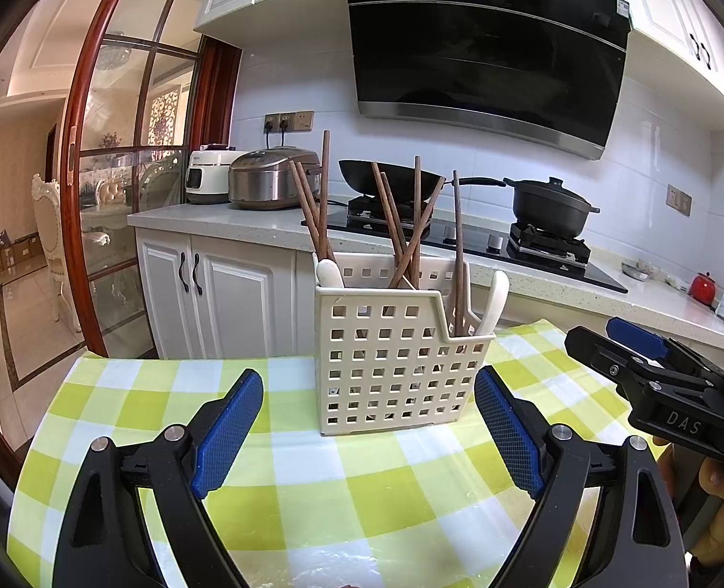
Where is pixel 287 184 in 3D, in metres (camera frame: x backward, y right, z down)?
(-0.867, -0.237, -0.344)

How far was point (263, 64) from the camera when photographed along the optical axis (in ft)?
3.448

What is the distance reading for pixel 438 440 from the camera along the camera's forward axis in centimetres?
24.8

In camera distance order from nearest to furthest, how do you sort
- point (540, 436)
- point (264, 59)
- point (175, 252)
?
point (540, 436), point (175, 252), point (264, 59)

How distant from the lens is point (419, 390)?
0.239m

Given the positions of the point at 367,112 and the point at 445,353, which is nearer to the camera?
the point at 445,353

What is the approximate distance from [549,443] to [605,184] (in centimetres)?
122.5

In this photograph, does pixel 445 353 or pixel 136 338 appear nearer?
pixel 445 353

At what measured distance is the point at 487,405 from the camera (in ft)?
0.308

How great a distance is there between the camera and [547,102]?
0.653 m

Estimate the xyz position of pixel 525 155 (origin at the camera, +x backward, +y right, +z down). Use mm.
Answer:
(-871, 595, -508)

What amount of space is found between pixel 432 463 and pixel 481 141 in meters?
1.054

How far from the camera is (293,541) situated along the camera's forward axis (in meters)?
0.145

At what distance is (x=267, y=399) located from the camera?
279 mm

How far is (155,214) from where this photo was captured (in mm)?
810

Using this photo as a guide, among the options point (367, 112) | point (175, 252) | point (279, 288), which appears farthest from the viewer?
point (367, 112)

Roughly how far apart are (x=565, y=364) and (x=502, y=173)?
80.4cm

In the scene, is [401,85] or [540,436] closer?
[540,436]

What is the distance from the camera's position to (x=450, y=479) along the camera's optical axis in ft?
0.670

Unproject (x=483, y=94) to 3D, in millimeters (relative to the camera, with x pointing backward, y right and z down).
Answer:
(-730, 384, -644)

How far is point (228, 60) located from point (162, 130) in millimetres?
498

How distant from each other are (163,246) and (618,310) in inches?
49.19

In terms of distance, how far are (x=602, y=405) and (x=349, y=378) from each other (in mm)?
348
